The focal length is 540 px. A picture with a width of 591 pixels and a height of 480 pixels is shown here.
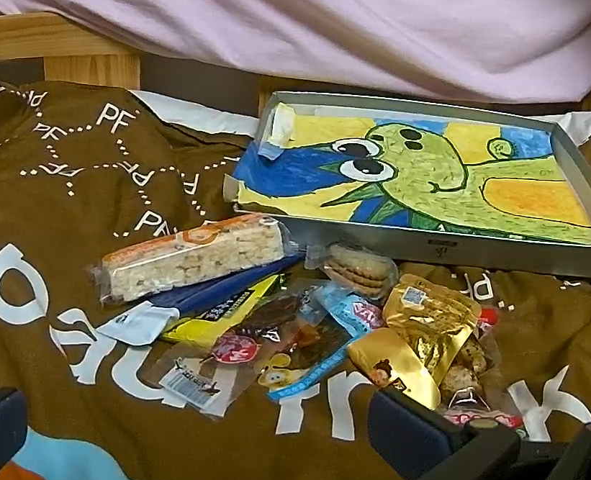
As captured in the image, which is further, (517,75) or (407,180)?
(517,75)

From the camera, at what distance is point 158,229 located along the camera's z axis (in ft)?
1.406

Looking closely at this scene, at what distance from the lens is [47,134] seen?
0.461 m

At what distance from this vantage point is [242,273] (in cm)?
38.0

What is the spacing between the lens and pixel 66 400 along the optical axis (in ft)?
0.816

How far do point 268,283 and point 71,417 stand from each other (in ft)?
0.601

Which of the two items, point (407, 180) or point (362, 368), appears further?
point (407, 180)

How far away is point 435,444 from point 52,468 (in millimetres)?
186

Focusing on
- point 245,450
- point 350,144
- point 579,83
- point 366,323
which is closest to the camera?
point 245,450

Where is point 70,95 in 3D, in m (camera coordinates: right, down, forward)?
(-0.229, -0.154, 0.507)

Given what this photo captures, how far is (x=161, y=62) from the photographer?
607 mm

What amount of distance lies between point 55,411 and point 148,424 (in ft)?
0.161

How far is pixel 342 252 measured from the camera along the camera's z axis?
397 millimetres

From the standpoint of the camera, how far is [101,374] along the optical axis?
0.903 ft

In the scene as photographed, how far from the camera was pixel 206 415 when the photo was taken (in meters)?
0.265

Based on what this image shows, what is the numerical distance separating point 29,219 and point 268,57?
34.7 cm

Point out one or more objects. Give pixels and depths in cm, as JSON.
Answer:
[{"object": "gold pouch", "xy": [430, 318], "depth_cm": 34.8}, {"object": "shallow silver tray", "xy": [446, 245], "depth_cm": 41.7}, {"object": "wooden rail", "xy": [49, 51], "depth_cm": 56.4}, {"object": "rice-crisp bar", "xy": [194, 255], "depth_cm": 35.9}]

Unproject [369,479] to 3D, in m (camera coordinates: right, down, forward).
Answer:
(0.040, 0.115, 0.240)
